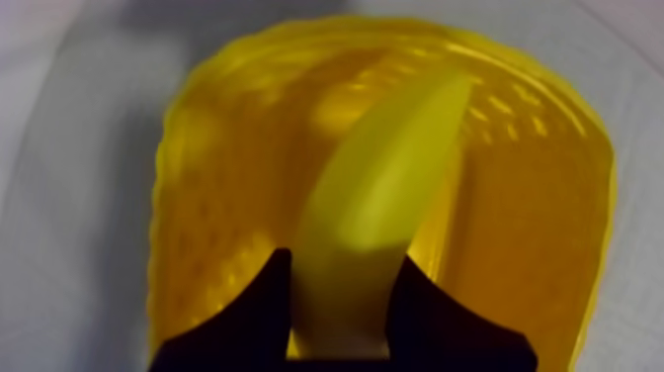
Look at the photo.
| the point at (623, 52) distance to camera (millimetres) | 236 |
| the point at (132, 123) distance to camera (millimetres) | 244 |
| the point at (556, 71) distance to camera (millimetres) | 242 |
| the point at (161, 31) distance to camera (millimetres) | 240 |
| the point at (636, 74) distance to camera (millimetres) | 237 |
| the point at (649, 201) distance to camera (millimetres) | 244 |
